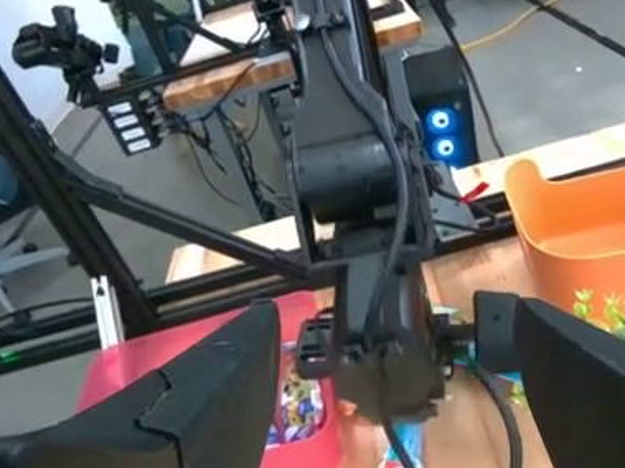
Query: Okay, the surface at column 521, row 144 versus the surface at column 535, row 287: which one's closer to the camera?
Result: surface at column 535, row 287
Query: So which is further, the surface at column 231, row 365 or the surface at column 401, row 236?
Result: surface at column 401, row 236
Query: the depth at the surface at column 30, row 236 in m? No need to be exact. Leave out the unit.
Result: 2.99
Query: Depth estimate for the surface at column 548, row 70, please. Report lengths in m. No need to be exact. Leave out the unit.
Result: 2.92
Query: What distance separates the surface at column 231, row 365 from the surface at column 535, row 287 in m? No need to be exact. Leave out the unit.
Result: 0.51
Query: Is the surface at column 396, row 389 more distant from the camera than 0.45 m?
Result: nope
